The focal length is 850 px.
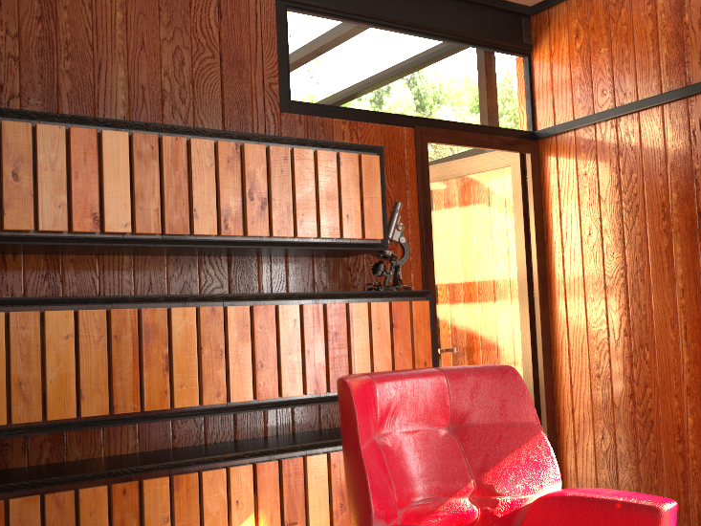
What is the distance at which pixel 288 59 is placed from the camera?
11.0 ft

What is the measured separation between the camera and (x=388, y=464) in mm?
2087

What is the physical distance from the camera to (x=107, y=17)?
116 inches

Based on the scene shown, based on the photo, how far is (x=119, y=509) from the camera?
2498 mm

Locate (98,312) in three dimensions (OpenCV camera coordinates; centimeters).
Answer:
(-74, 15, 252)

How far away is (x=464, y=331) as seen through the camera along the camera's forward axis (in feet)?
14.1

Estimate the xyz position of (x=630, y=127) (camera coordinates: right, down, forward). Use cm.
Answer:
(120, -58, 360)

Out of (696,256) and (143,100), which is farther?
(696,256)

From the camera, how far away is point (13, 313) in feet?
7.84

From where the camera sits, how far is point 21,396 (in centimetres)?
238

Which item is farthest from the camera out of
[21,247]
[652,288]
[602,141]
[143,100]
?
[602,141]

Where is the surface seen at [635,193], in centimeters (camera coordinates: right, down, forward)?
(121, -29, 358)

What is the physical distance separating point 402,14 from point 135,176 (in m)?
1.58

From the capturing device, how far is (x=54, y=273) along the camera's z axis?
277 cm

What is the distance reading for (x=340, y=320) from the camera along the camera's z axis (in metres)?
2.98

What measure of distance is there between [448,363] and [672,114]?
1.69 meters

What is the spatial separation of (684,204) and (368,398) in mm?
1925

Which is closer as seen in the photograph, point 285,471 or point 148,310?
point 148,310

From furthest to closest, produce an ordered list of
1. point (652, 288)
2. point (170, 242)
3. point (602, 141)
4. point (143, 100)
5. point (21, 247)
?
point (602, 141) > point (652, 288) > point (143, 100) > point (170, 242) > point (21, 247)

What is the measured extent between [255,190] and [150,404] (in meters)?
0.77

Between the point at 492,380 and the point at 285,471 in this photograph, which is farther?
the point at 285,471

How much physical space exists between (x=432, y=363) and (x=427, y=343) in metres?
0.09

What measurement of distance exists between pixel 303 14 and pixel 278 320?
4.33ft
